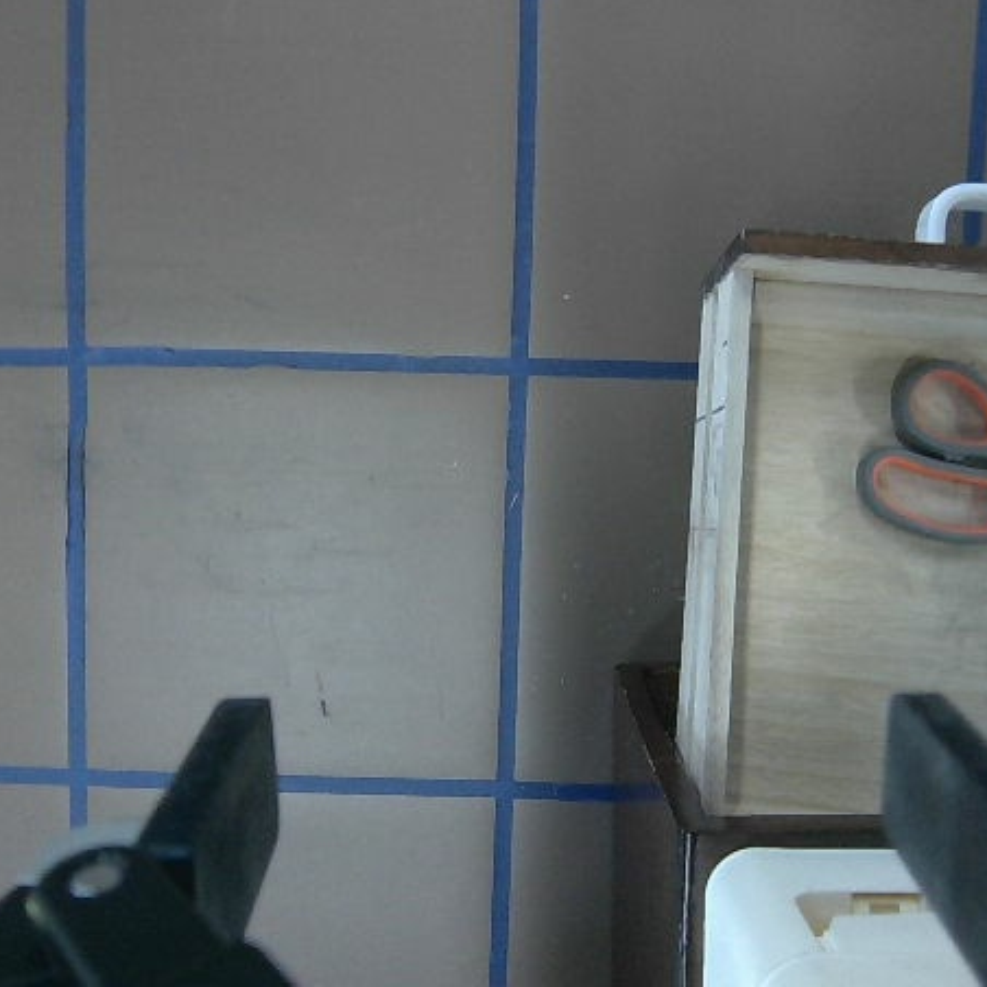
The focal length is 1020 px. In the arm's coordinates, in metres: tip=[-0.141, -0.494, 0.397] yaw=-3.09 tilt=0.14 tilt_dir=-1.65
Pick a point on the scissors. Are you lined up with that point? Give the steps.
Scissors: pixel (977, 474)
Where the gripper would land: (533, 483)
Error right in the image ≈ 0.186 m
Error up in the image ≈ 0.012 m
Image right, in the arm's axes = (cos(yaw), sin(yaw)) = (cos(-3.09), sin(-3.09)) = (-0.999, -0.052)
Image up, in the arm's axes = (-sin(yaw), cos(yaw)) = (0.052, -0.999)
Move = error right * image right + error up * image up = 0.186 * (-0.999, -0.052) + 0.012 * (0.052, -0.999) = (-0.185, -0.022) m
Target = tip + move = (-0.141, -0.494) + (-0.185, -0.022) = (-0.326, -0.516) m
Distance to move = sqrt((-0.185)^2 + (-0.022)^2) = 0.186 m
Lined up (within 0.02 m)? 0.186 >= 0.02, so no
